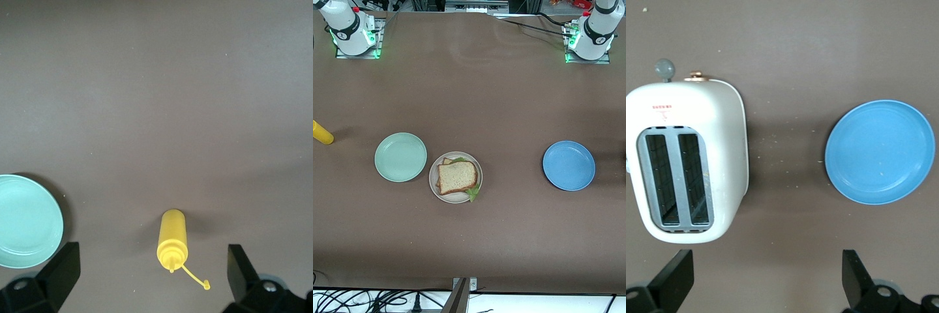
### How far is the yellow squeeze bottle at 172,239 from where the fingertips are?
22.7 cm

